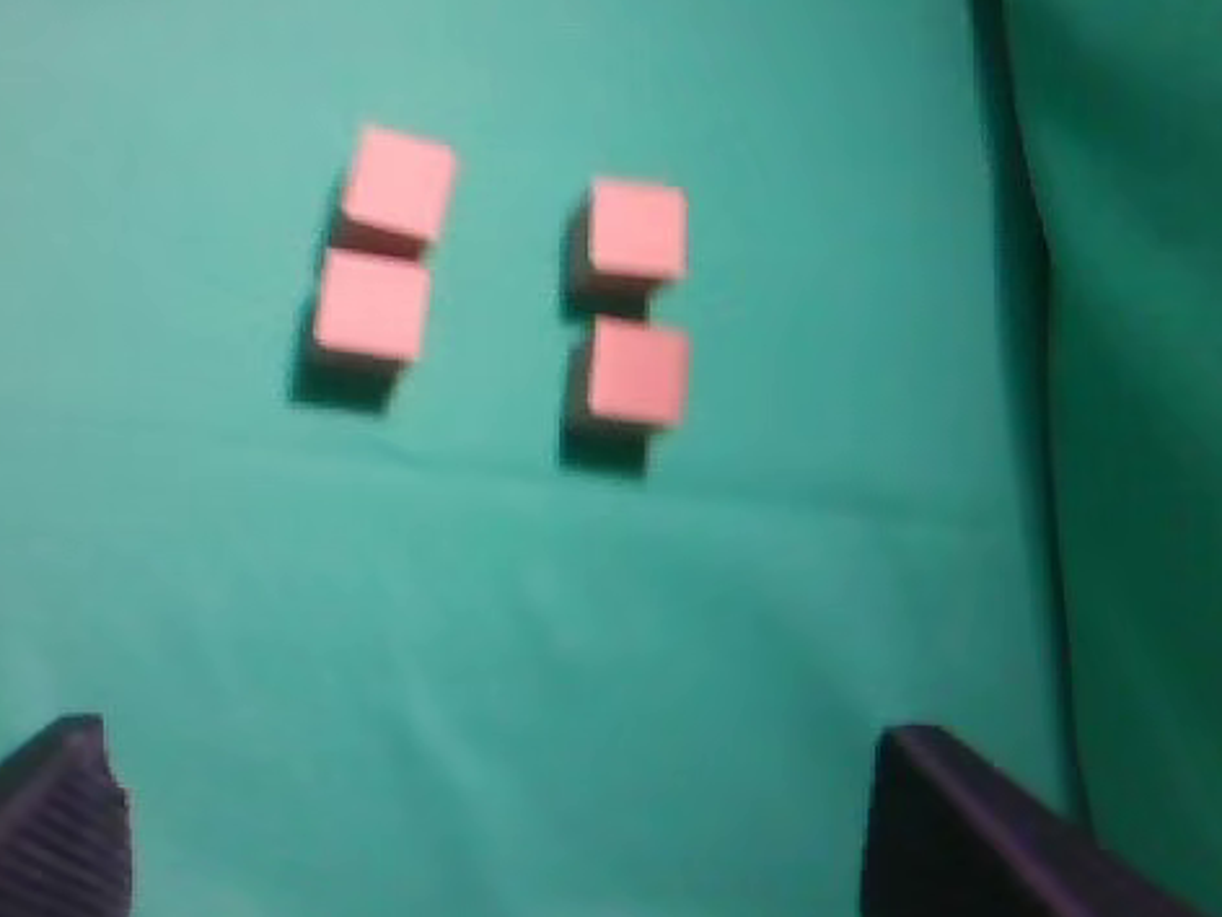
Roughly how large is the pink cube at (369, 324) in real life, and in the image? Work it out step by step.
Physical span ≈ 3.1 cm
Opposite edges: (363, 363), (380, 258)
Apparent span = √((380 − 363)² + (363 − 258)²) = 106 px
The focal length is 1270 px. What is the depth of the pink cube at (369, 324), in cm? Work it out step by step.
Depth = focal length × physical span / apparent span = 1270 × 3.1 / 106 = 37.1 cm
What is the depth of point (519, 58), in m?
0.42
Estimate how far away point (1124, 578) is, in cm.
39.8
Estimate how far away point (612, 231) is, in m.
0.39
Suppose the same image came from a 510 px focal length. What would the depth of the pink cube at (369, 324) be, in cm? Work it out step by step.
Depth = focal length × physical span / apparent span = 510 × 3.1 / 106 = 14.9 cm
